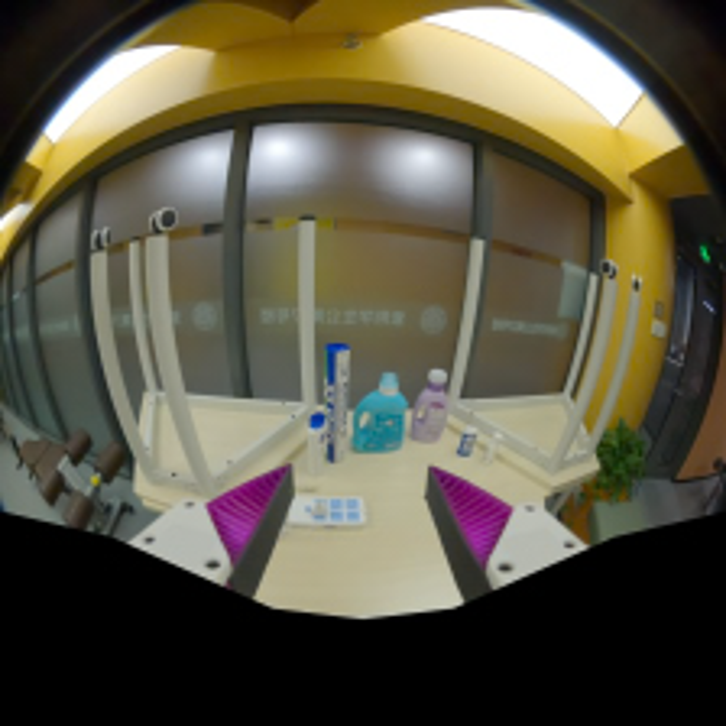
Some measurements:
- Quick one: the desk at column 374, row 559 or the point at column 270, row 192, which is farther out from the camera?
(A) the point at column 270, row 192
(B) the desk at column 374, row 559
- (A)
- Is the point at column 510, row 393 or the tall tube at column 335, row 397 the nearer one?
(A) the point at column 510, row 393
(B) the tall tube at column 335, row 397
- (B)
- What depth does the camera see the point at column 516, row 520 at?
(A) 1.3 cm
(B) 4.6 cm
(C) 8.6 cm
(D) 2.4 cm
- (C)
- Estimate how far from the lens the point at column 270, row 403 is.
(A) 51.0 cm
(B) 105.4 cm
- (B)
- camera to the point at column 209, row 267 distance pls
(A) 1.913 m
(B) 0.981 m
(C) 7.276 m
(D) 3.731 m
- (B)
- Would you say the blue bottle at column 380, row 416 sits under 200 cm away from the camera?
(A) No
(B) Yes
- (B)
